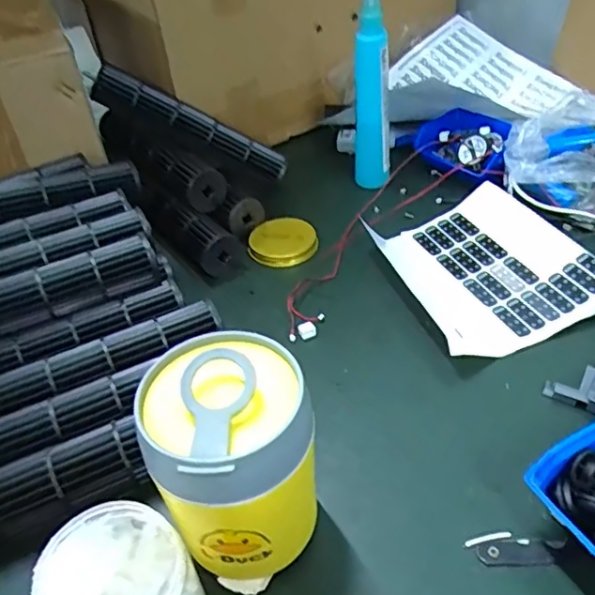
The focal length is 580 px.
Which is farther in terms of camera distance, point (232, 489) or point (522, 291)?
point (522, 291)

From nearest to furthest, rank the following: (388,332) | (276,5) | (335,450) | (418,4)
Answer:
1. (335,450)
2. (388,332)
3. (276,5)
4. (418,4)

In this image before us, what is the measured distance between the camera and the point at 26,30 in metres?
0.606

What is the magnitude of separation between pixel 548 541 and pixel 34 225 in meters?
0.494

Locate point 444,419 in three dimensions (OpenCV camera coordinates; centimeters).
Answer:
(11.1, 9.2, 43.9)

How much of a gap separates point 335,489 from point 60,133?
21.26 inches

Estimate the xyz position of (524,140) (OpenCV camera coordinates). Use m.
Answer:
(0.228, -0.158, 0.585)

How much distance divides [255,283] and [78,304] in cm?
16.9

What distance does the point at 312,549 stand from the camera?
0.368m

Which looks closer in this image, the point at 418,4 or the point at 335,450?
the point at 335,450

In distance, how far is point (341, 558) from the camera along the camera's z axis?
1.189ft

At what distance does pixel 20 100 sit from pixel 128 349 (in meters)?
0.326

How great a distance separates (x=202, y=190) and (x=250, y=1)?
9.55 inches

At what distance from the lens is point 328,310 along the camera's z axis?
537 millimetres

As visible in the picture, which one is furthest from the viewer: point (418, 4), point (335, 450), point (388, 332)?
point (418, 4)

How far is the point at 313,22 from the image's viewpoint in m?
0.738

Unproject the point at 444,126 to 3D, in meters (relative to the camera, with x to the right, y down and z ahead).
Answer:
(0.185, -0.216, 0.734)

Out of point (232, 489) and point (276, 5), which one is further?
point (276, 5)

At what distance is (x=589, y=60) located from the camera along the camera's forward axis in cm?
80.6

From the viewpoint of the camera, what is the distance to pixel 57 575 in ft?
0.957

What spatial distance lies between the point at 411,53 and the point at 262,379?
2.267 ft

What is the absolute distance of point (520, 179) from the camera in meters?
0.596

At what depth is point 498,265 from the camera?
55.6 centimetres
